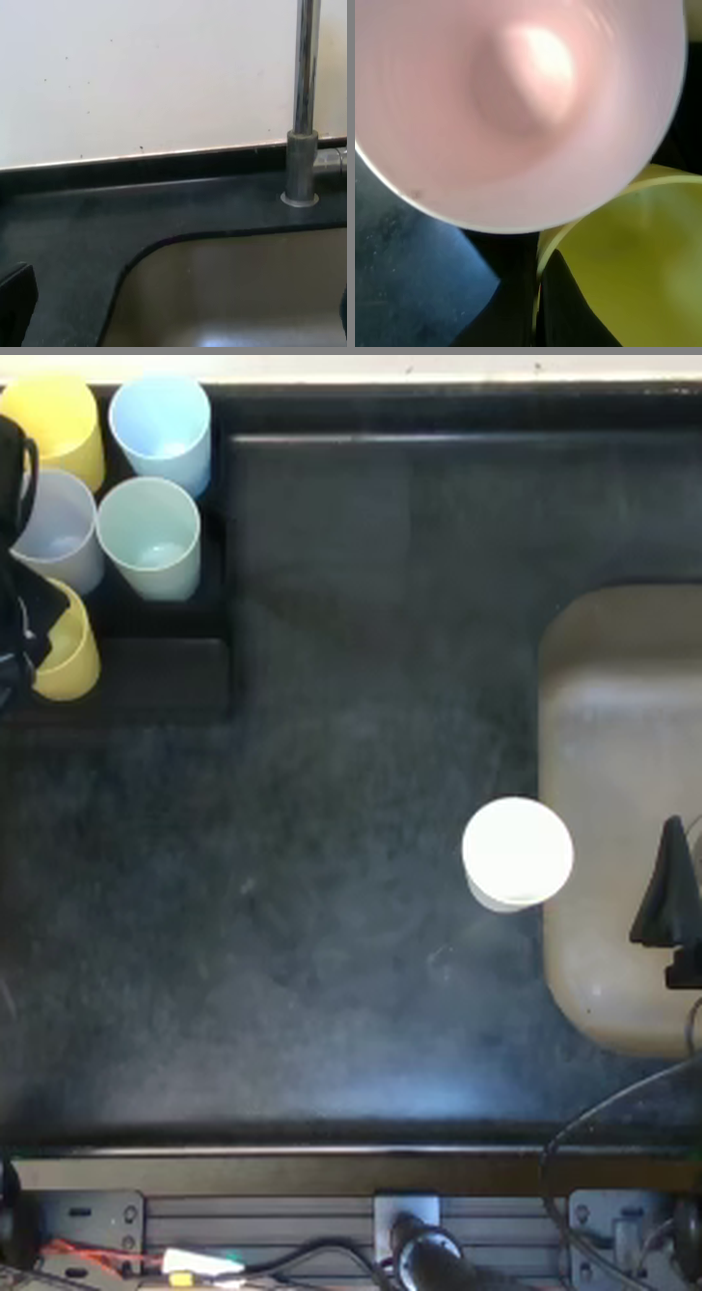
Question: Is the spot at column 87, row 106 nearer than 12 inches to the camera or not?
a) No b) Yes
Answer: a

Question: What's the z-distance of the faucet at column 303, row 107 from the camera?
a) 21.9 inches b) 33.4 inches c) 14.3 inches
Answer: c

Question: The spot at column 75, row 253 vs the spot at column 116, row 298: is the first one farther from the camera?
a) No b) Yes
Answer: b

Question: How far is the spot at column 165, row 285 from me, looking through this camera?
a) 14.9 inches b) 23.6 inches
Answer: a

